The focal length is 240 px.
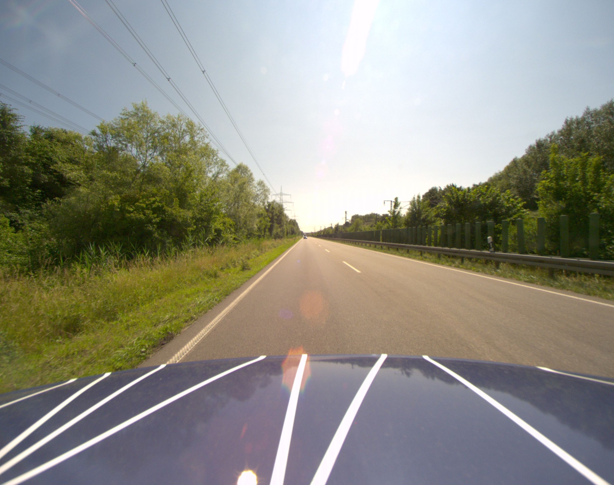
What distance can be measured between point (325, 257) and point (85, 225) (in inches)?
556

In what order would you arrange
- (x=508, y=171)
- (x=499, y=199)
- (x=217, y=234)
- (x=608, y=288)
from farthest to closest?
1. (x=508, y=171)
2. (x=217, y=234)
3. (x=499, y=199)
4. (x=608, y=288)

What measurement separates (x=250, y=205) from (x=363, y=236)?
15.0 m

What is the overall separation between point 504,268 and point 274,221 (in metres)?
41.7

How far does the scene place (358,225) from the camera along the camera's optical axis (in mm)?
47882

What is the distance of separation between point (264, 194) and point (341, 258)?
1767cm

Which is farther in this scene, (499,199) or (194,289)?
(499,199)

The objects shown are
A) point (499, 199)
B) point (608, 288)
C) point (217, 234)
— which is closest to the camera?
point (608, 288)

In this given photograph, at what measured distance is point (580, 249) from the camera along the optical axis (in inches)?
343

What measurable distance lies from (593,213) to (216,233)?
1958 cm

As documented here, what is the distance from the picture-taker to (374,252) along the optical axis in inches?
799

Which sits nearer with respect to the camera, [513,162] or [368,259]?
[368,259]

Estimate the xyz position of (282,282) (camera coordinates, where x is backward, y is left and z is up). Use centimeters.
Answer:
(-847, 90, -144)

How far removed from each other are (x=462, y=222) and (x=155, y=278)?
654 inches

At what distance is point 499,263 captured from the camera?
868cm

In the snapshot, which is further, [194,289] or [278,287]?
[194,289]

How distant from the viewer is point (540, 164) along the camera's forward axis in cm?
4032

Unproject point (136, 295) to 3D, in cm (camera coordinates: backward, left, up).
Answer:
(-573, 418, -129)

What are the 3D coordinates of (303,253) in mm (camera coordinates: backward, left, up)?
(-20827, 329, -970)

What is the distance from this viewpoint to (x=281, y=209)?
2477 inches

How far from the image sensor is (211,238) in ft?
54.8

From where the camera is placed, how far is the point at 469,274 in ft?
29.8

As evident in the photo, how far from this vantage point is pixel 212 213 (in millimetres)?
15403
